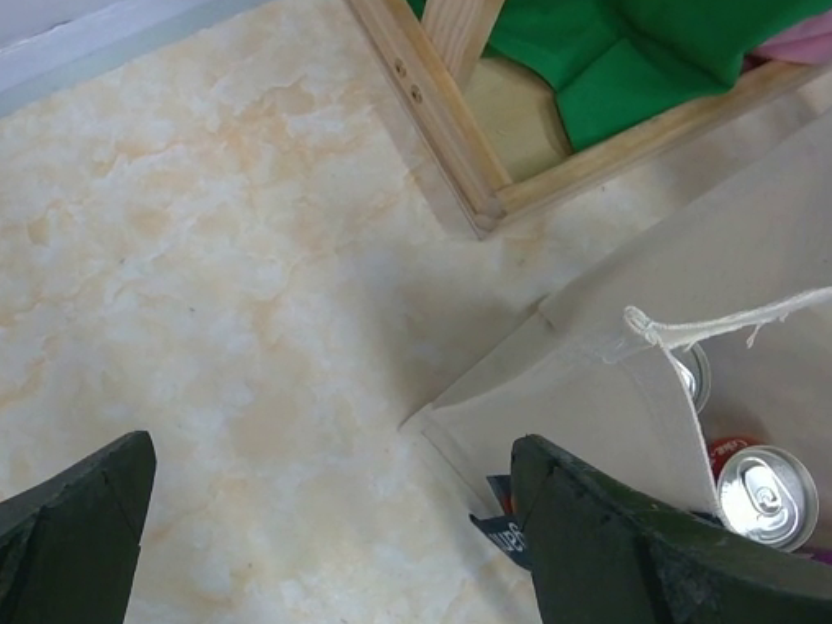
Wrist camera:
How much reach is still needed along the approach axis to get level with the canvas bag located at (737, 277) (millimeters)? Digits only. 108
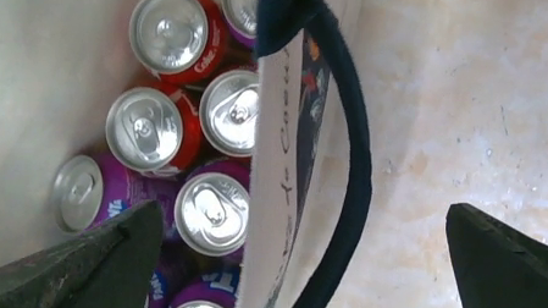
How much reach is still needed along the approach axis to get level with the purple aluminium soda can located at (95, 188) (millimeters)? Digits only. 104
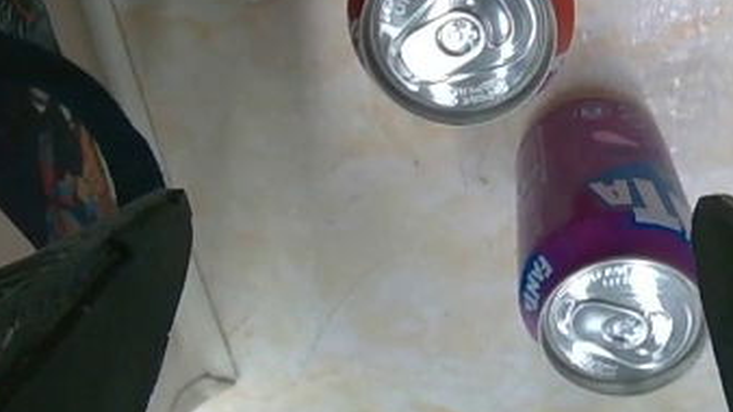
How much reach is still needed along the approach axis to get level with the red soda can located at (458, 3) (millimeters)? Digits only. 82
